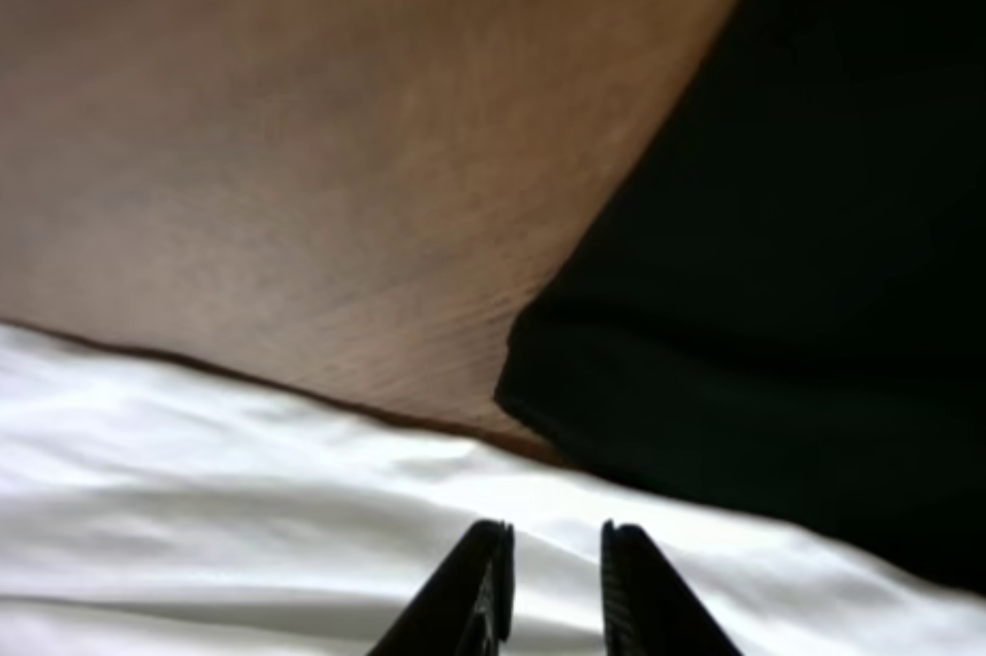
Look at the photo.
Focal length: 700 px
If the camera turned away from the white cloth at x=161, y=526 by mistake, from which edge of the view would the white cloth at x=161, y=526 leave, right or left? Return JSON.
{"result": "left"}

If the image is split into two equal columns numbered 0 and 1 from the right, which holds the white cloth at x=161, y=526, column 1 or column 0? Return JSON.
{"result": "column 1"}

